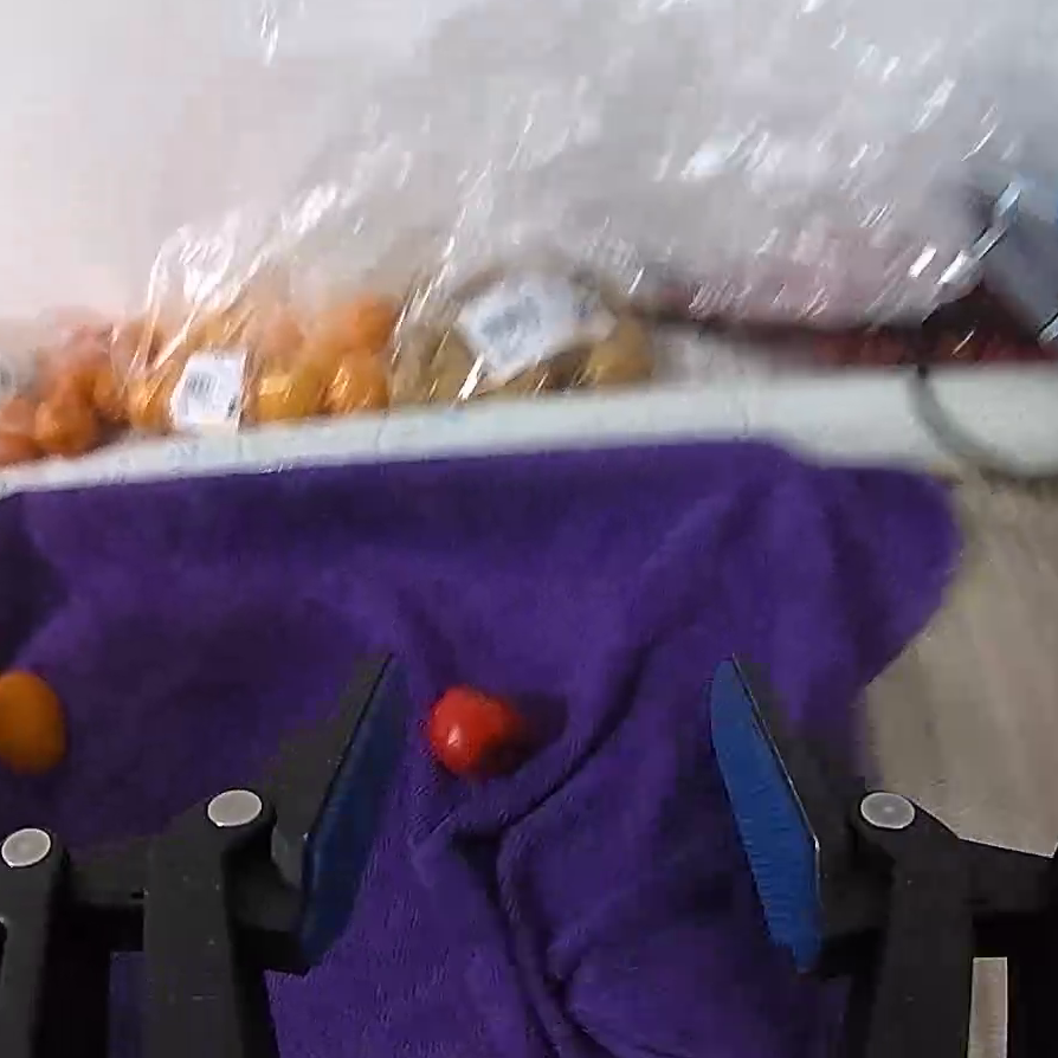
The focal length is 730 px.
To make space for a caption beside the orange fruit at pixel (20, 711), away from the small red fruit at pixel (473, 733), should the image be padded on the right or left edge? left
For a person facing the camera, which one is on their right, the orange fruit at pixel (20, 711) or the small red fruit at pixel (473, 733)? the orange fruit
